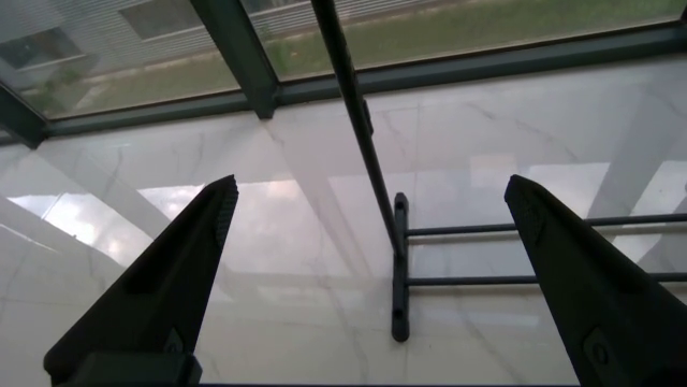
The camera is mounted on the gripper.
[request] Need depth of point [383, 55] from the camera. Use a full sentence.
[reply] The picture puts point [383, 55] at a depth of 3.8 ft.
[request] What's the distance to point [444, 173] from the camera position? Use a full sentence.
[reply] The distance between the lens and point [444, 173] is 3.0 ft.
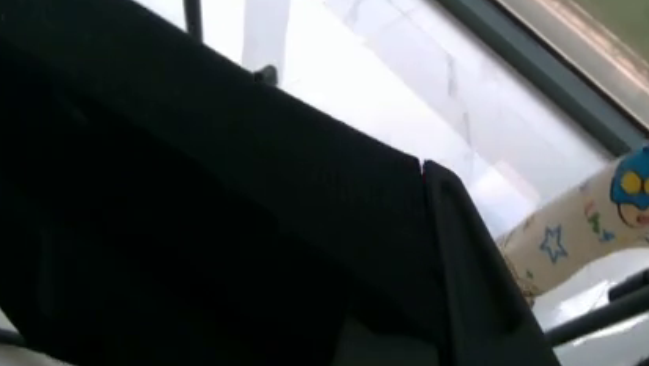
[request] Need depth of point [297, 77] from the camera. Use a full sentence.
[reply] The picture puts point [297, 77] at a depth of 3.4 ft.
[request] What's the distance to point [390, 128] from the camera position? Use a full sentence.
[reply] The distance between the lens and point [390, 128] is 3.3 ft.
